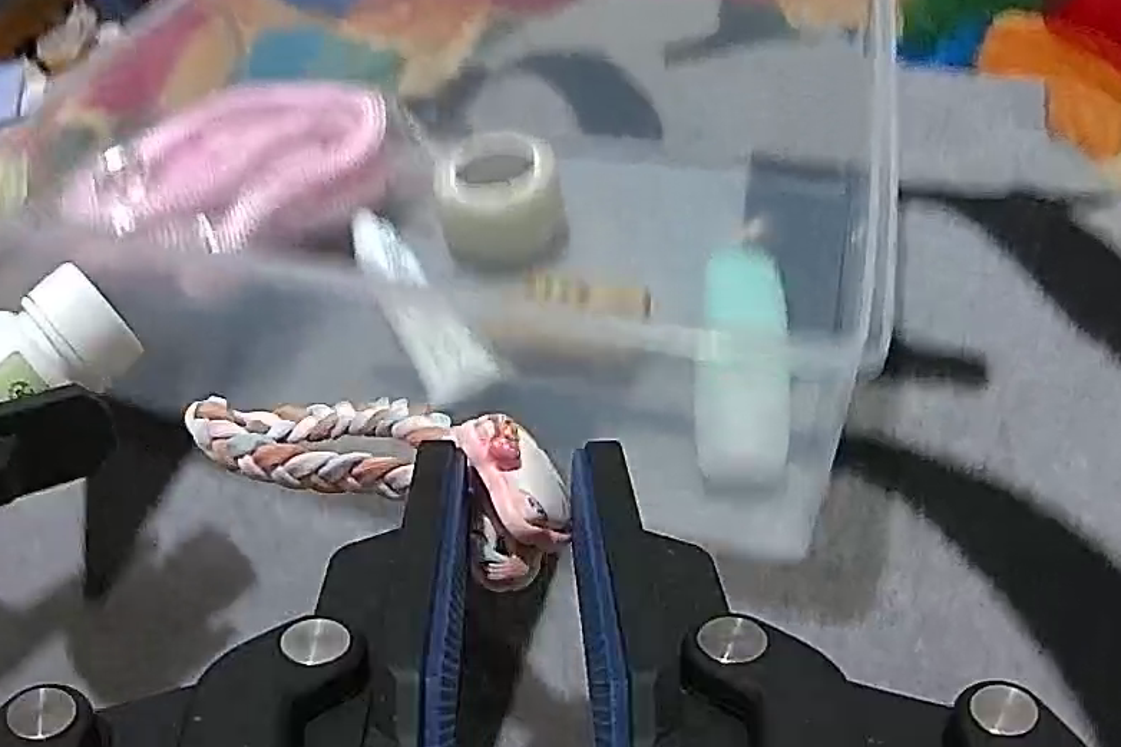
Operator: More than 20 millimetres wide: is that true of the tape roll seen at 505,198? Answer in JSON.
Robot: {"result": true}
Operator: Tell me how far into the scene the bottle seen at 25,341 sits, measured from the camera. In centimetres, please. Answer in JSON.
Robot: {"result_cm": 15.8}
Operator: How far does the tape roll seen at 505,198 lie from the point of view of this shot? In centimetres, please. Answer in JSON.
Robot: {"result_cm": 26.2}
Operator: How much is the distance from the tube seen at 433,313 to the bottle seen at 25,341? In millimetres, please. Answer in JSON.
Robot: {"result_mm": 83}
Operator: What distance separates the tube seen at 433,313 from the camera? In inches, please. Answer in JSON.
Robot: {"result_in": 6.6}
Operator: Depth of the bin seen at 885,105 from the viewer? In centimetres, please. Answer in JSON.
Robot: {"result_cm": 19.3}
